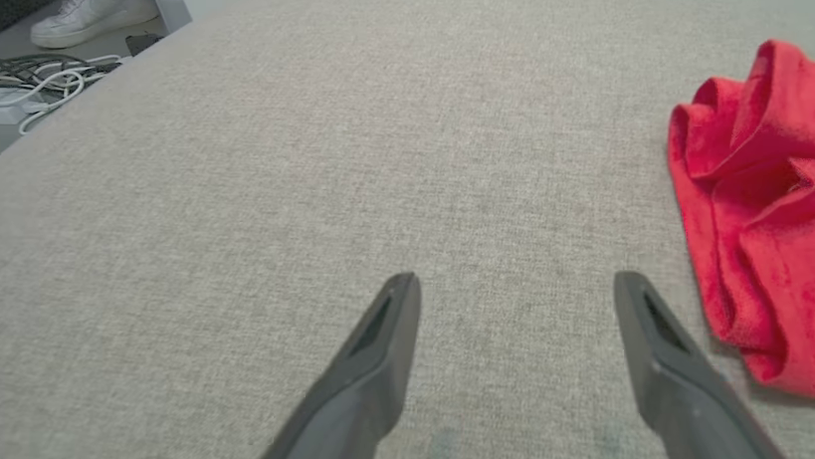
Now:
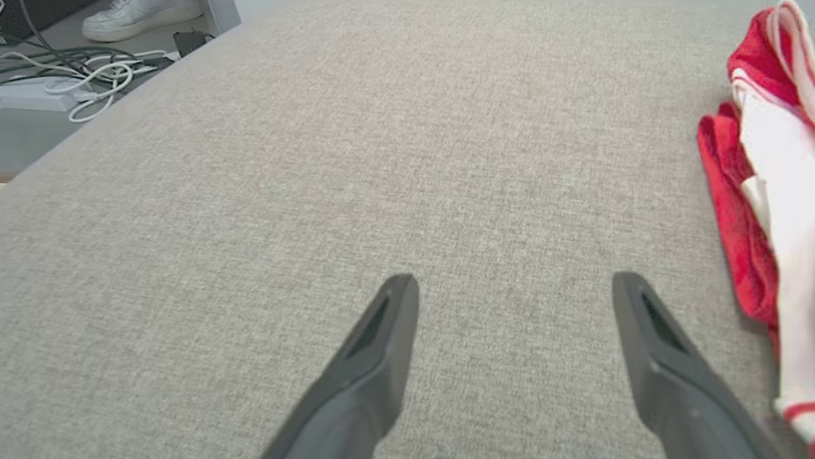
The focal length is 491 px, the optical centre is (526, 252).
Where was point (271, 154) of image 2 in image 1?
[200, 176]
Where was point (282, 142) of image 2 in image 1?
[212, 161]
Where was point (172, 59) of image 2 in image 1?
[125, 64]
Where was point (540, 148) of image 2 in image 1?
[494, 157]
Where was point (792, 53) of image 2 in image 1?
moved
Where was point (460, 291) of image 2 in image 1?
hidden
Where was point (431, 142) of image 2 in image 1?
[375, 155]
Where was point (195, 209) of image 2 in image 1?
[115, 242]
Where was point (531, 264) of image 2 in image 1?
[484, 289]
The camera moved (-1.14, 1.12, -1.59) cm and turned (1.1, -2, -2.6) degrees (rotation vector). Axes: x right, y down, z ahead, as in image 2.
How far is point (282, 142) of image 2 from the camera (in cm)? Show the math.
Same point in image 1: (212, 161)
Lens distortion: small
Without the rotation = (212, 161) rotated by (-1.1, 2, 2.6) degrees = (241, 159)
Shift in x = 241 - 282 = -41 px
Pixels from centre = 241 - 526 = -285 px
Depth = (focal length * move right - pixels from centre * move ahead) / shift = (491 * (-1.14) - (-285) * (-1.59)) / (-41) = (-559.74 - 453.15) / (-41) = -1012.89 / (-41) = 24.7 cm
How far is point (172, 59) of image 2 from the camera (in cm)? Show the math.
Same point in image 1: (125, 64)
Lens distortion: too large to triangulate
Depth by eye: about 111.2 cm
